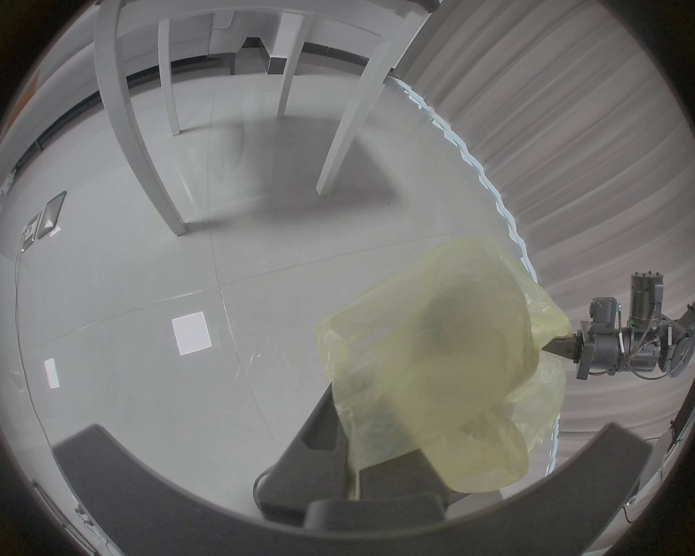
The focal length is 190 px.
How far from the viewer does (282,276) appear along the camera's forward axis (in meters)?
0.351

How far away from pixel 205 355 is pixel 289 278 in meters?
0.207

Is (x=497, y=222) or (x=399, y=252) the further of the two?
(x=497, y=222)

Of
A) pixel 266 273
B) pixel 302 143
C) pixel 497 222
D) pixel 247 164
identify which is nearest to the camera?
pixel 266 273

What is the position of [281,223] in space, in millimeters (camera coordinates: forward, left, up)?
(383, 145, 121)

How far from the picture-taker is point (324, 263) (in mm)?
392

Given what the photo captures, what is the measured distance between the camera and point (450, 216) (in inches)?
25.52

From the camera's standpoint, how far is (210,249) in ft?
1.016

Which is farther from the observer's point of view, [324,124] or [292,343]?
[324,124]

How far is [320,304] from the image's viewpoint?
363mm

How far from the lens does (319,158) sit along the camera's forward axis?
48.4cm

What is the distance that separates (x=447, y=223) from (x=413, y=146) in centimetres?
44.5

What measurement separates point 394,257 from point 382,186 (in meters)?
0.245

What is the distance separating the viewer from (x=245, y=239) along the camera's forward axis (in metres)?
0.343

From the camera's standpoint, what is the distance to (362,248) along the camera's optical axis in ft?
1.445

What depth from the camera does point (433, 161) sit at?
2.528 ft

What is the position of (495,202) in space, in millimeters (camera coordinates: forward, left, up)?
(1002, -978, 514)

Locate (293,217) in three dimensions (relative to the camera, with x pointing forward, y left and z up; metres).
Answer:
(0.397, 0.123, 0.137)

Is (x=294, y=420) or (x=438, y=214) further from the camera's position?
(x=438, y=214)

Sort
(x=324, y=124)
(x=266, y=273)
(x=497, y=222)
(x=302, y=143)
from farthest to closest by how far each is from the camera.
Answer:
(x=497, y=222) → (x=324, y=124) → (x=302, y=143) → (x=266, y=273)

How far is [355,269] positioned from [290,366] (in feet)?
0.784

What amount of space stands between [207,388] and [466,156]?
173.2cm

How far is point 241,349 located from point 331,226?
1.040ft
